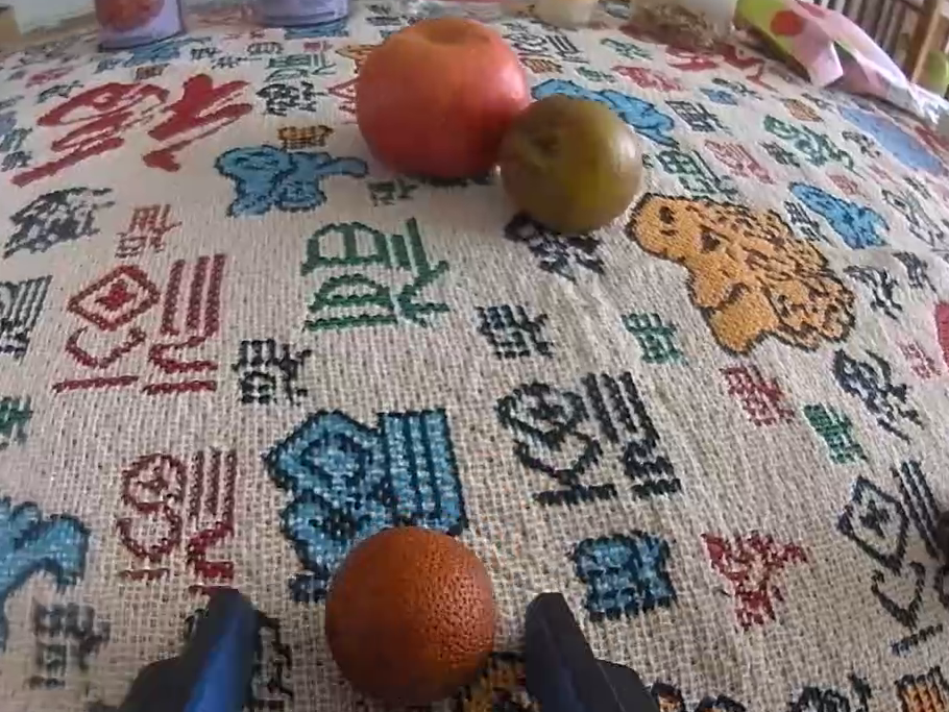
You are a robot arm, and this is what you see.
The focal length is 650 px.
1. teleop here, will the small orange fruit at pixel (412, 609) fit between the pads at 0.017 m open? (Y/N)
N.
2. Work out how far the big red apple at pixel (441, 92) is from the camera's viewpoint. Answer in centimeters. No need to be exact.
19 cm.
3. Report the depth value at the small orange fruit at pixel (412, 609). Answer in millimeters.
100 mm.
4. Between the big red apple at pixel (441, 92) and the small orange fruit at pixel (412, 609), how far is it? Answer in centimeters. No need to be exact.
17 cm.
